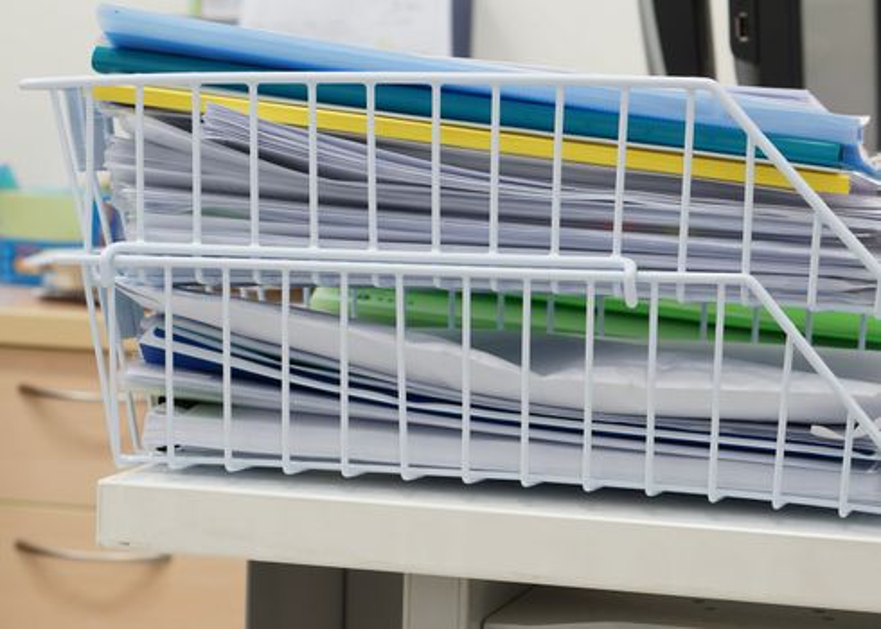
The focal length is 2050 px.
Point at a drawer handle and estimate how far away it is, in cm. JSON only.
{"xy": [90, 554], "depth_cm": 176.0}
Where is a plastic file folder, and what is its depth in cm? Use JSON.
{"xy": [482, 141], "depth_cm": 69.6}
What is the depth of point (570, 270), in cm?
67.2
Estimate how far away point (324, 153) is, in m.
0.704
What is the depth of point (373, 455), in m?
0.698
